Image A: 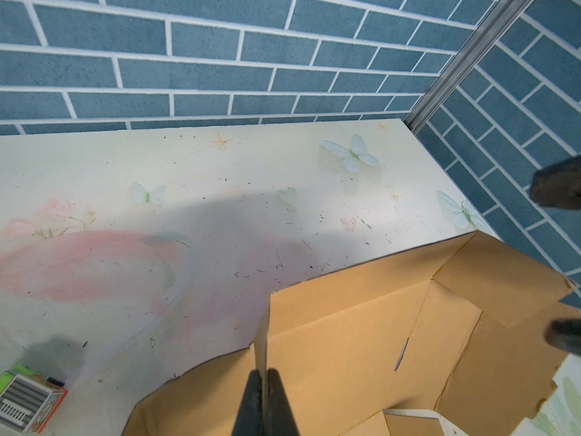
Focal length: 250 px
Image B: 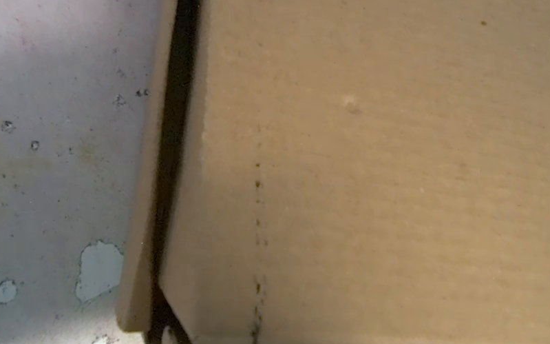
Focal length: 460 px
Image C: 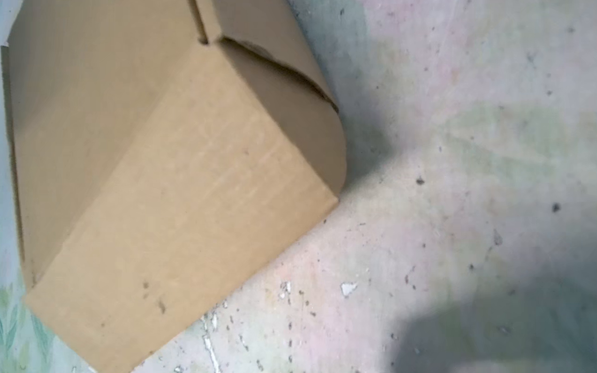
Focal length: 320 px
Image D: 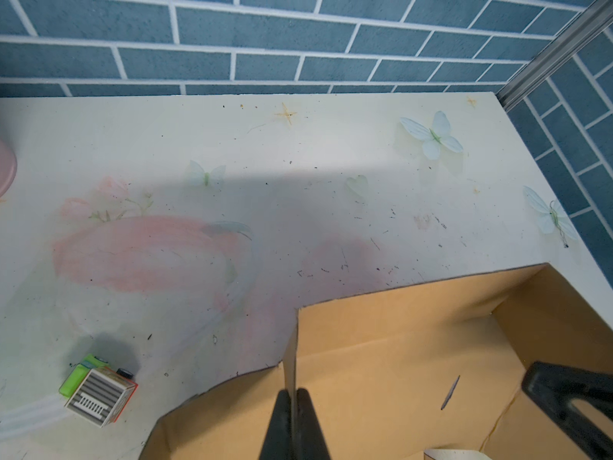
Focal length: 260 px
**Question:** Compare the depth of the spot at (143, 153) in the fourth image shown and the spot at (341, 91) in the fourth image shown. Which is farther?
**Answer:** the spot at (341, 91) in the fourth image shown

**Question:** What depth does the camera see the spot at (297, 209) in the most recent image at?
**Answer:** roughly 0.321 meters

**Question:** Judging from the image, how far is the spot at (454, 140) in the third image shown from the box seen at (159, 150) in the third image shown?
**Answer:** roughly 0.087 meters

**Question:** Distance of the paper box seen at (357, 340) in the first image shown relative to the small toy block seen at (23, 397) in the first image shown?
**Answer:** roughly 0.236 meters

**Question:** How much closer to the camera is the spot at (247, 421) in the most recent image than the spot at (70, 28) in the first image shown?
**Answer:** 0.114 meters

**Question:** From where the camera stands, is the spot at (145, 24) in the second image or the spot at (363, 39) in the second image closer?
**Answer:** the spot at (363, 39) in the second image

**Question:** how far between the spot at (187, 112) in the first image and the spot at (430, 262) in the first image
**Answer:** roughly 0.379 meters

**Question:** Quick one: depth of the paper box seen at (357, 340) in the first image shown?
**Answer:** roughly 0.169 meters

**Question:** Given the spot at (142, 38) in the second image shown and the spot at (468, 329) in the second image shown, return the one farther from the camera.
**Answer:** the spot at (142, 38) in the second image shown

